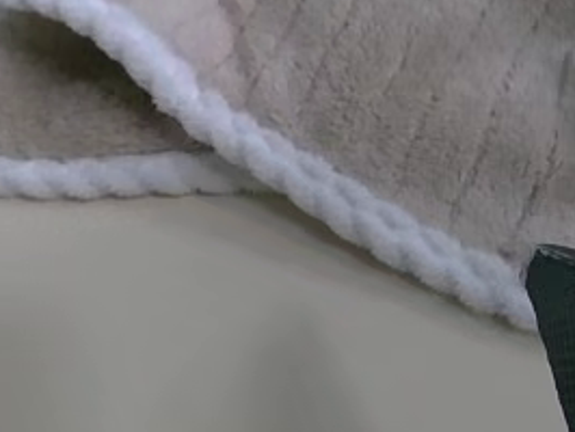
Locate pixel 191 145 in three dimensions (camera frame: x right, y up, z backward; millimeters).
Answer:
(-20, 14, -174)

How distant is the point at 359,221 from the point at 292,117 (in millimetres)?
27

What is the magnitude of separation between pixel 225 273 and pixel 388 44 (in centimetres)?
5.7

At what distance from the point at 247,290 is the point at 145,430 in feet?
0.108

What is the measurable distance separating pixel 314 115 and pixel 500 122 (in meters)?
0.035

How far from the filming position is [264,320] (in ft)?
0.497

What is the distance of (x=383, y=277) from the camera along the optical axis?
0.157m

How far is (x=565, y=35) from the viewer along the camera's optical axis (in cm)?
17.7

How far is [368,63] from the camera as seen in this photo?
0.572 feet

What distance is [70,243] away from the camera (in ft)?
0.528

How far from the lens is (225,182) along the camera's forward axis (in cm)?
17.0

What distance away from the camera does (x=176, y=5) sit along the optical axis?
0.182 meters

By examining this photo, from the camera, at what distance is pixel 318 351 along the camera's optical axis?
14.8cm

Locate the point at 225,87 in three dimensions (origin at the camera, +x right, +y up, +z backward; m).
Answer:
(-0.013, 0.026, -0.174)

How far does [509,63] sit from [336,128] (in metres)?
0.036

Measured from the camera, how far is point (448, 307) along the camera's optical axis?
153 mm

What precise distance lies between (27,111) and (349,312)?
3.20 inches

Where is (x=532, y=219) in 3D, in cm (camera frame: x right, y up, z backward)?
(4.3, -0.1, -16.1)
